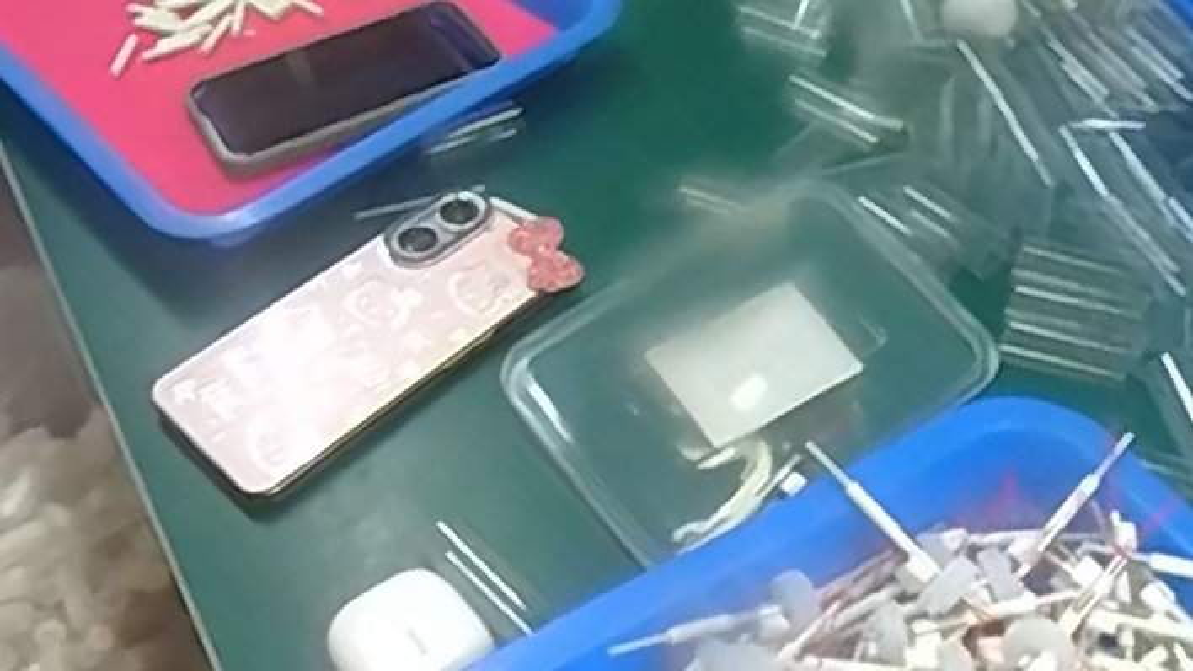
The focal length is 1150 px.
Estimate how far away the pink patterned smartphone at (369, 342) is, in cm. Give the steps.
Opposite edges: (195, 447), (539, 219)
Real size parallel to the image plane: about 16.7 cm
Size in the image = sqrt((539 - 195)^2 + (447 - 219)^2) = 413 px
Distance from the camera = focal length * real size / size in the image = 1150 * 16.7 / 413 = 46.5 cm
